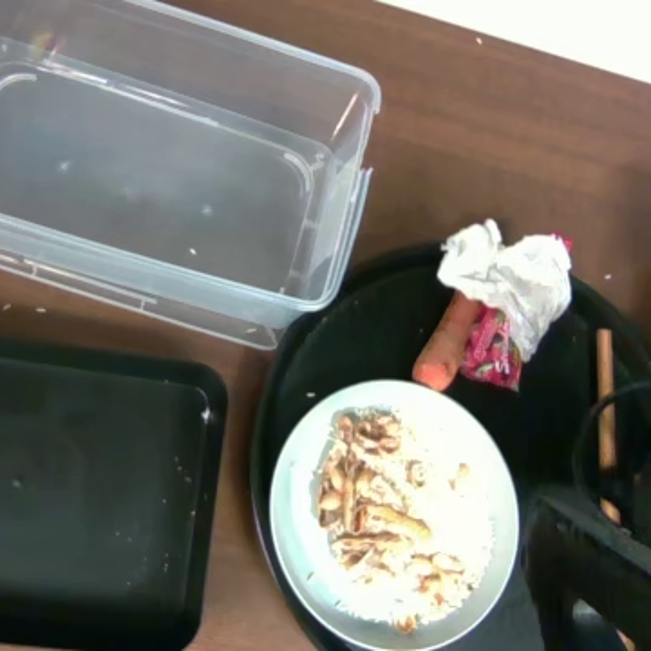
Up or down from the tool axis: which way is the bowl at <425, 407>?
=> down
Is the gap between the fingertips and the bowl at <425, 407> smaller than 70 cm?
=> yes
